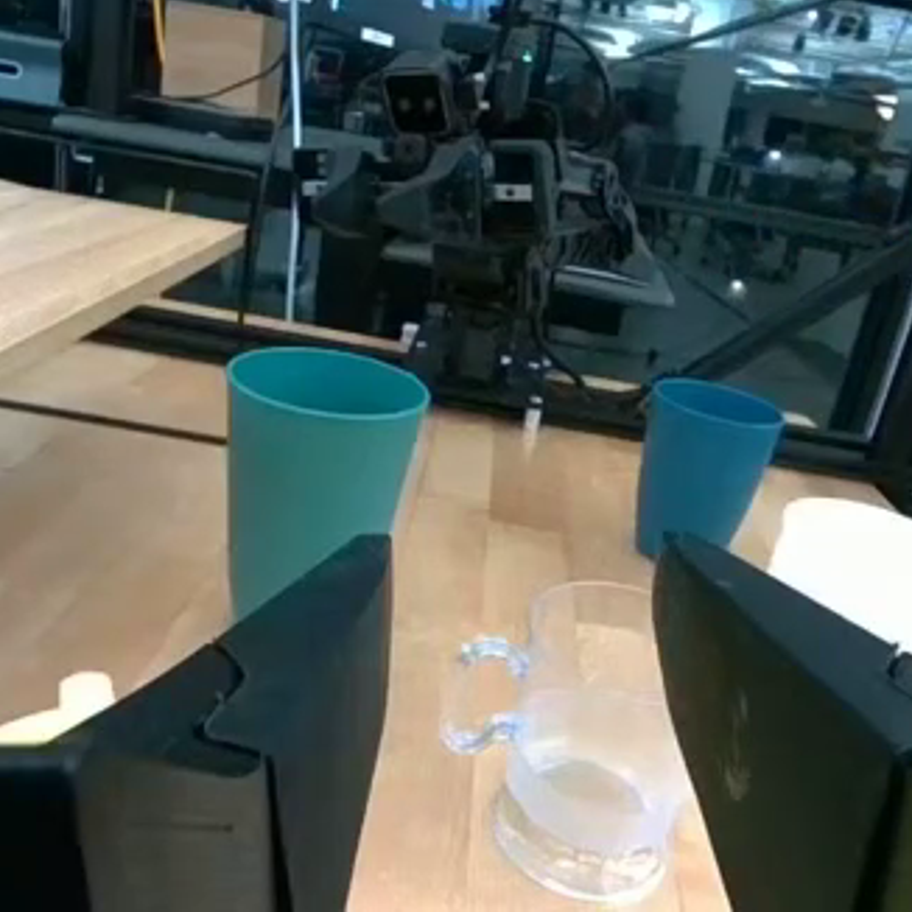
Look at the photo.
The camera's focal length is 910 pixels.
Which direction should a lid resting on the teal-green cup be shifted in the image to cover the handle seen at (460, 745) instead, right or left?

right

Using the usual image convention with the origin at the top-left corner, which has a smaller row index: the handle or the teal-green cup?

the teal-green cup

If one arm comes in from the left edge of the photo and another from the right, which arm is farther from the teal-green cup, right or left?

right

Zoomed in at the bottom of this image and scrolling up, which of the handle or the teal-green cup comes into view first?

the handle

